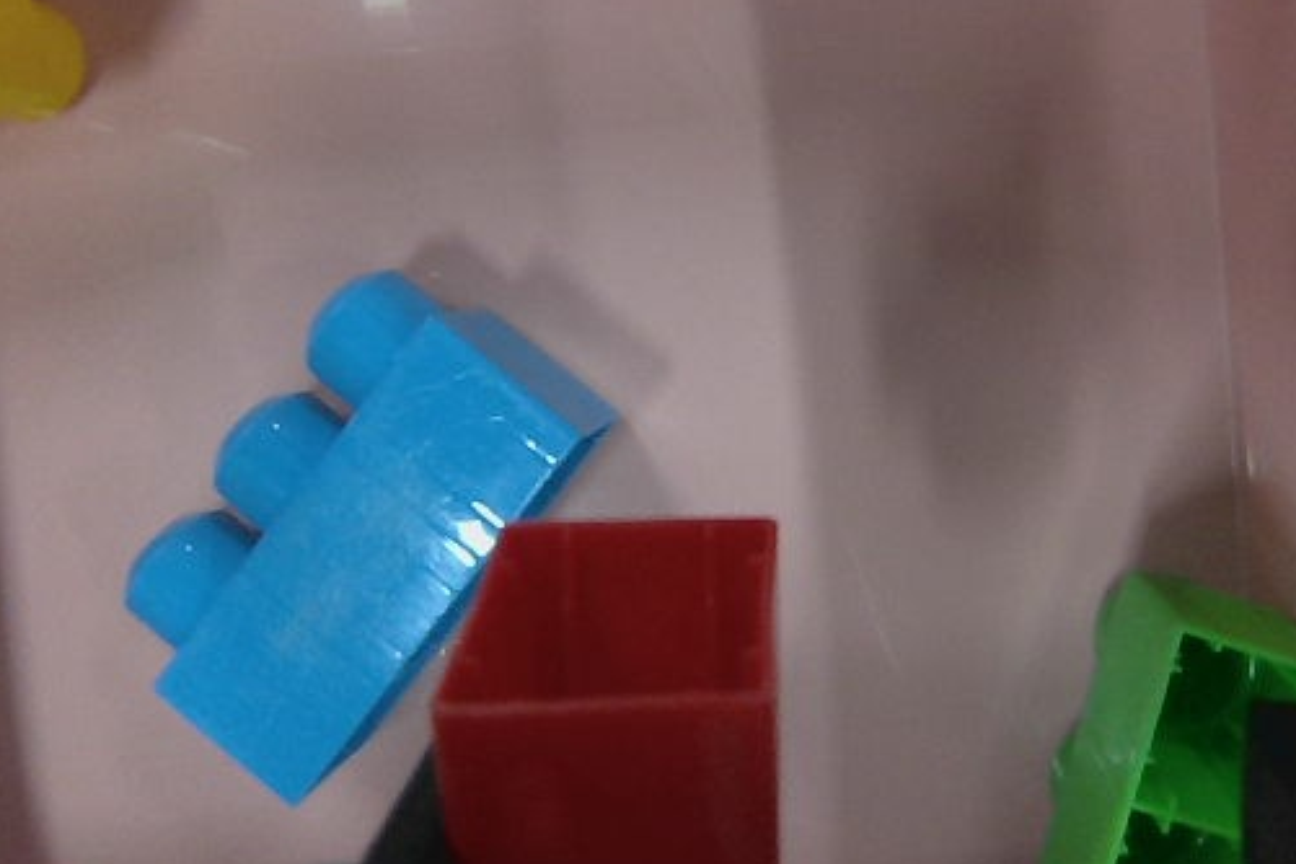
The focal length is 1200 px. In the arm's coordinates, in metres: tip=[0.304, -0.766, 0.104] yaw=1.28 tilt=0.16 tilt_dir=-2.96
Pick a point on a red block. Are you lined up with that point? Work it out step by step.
Red block: at (601, 790)
Where the gripper would land: (872, 582)
Error right in the picture ≈ -0.026 m
Error up in the picture ≈ 0.009 m, after correcting for the viewing angle (in raw pixels, the point is below the landing spot)
Picture right, in the arm's axes = (cos(yaw), sin(yaw)) = (cos(1.28), sin(1.28)) = (0.287, 0.958)
Picture up, in the arm's axes = (-sin(yaw), cos(yaw)) = (-0.958, 0.287)
Move = error right × picture right + error up × picture up = -0.026 × (0.287, 0.958) + 0.009 × (-0.958, 0.287) = (-0.016, -0.022) m
Goal = tip + move = (0.304, -0.766) + (-0.016, -0.022) = (0.288, -0.788) m
Length of the move = √((-0.016)² + (-0.022)²) = 0.027 m
Lined up (within 0.02 m)? 0.027 ≥ 0.02, so no
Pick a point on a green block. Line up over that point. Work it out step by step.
Green block: at (1147, 777)
Where the gripper would land: (872, 582)
Error right in the picture ≈ 0.046 m
Error up in the picture ≈ -0.023 m
Picture right, in the arm's axes = (cos(yaw), sin(yaw)) = (cos(1.28), sin(1.28)) = (0.287, 0.958)
Picture up, in the arm's axes = (-sin(yaw), cos(yaw)) = (-0.958, 0.287)
Move = error right × picture right + error up × picture up = 0.046 × (0.287, 0.958) + (-0.023) × (-0.958, 0.287) = (0.035, 0.037) m
Goal = tip + move = (0.304, -0.766) + (0.035, 0.037) = (0.339, -0.729) m
Length of the move = √(0.035² + 0.037²) = 0.051 m
Lined up before the move (within 0.02 m)? 0.051 ≥ 0.02, so no
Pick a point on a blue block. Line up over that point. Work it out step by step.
Blue block: at (301, 604)
Where the gripper would land: (872, 582)
Error right in the picture ≈ -0.110 m
Error up in the picture ≈ 0.004 m
Picture right, in the arm's axes = (cos(yaw), sin(yaw)) = (cos(1.28), sin(1.28)) = (0.287, 0.958)
Picture up, in the arm's axes = (-sin(yaw), cos(yaw)) = (-0.958, 0.287)
Move = error right × picture right + error up × picture up = -0.110 × (0.287, 0.958) + 0.004 × (-0.958, 0.287) = (-0.035, -0.104) m
Goal = tip + move = (0.304, -0.766) + (-0.035, -0.104) = (0.269, -0.870) m
Length of the move = √((-0.035)² + (-0.104)²) = 0.110 m
Lined up before the move (within 0.02 m)? 0.110 ≥ 0.02, so no
